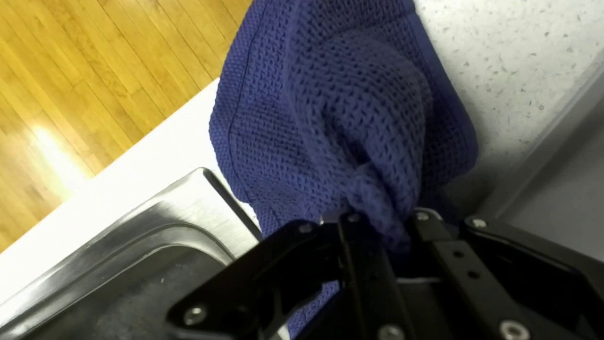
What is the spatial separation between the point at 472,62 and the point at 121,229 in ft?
0.975

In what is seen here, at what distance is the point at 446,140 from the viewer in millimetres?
183

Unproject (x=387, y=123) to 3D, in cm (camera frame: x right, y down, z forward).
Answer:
(3.2, -1.6, 13.3)

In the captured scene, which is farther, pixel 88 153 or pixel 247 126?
pixel 88 153

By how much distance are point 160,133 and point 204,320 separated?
211mm

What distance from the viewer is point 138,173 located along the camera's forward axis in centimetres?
27.8

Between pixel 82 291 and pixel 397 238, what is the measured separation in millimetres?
341

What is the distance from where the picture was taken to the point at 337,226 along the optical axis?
4.99 inches

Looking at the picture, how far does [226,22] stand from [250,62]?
0.973 metres

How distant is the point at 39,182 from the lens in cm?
139.8

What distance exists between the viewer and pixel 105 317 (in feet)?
1.642

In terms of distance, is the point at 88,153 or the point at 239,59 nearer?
the point at 239,59

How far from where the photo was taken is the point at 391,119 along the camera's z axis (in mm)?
133

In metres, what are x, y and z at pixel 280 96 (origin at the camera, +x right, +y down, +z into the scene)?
(-0.014, -0.040, 0.196)

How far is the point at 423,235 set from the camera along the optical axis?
0.374ft

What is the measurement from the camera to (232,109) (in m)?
0.214
